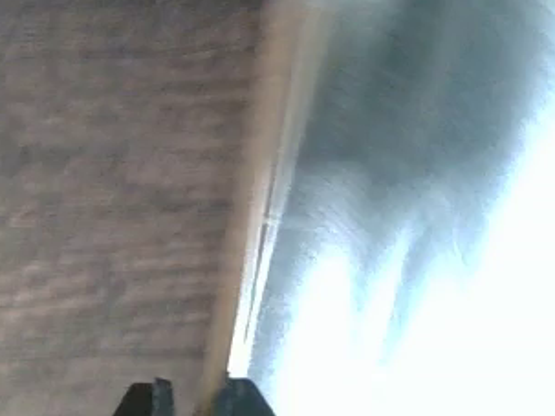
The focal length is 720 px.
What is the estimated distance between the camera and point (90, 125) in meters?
0.14

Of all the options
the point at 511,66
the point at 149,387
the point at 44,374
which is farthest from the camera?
the point at 44,374

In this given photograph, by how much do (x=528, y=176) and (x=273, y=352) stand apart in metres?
0.06

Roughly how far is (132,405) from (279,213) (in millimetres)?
62

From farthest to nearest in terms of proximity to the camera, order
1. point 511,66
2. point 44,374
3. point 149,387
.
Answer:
point 44,374 → point 511,66 → point 149,387

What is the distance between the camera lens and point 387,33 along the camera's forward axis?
129 mm

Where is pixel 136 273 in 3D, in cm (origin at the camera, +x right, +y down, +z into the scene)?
(-2.9, 1.3, 14.6)

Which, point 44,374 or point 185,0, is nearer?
point 185,0

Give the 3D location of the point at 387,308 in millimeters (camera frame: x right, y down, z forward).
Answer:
(20, 19, 140)

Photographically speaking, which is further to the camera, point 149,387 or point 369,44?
point 369,44

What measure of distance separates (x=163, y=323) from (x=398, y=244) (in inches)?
1.96

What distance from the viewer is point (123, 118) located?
0.14 metres

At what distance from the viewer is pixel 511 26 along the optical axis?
127 mm

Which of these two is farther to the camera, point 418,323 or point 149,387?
point 418,323

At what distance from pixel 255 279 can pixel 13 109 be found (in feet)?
0.20

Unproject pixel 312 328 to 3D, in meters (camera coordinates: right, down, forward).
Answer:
(0.006, 0.023, 0.143)

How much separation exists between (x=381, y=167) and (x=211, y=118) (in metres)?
0.03

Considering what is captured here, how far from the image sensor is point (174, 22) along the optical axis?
134 mm

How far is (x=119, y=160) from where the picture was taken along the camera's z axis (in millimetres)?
142

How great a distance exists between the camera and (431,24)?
0.420ft

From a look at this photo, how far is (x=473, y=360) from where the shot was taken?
14.0 cm

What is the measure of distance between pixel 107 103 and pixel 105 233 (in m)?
0.03

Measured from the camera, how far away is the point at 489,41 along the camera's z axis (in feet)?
0.42
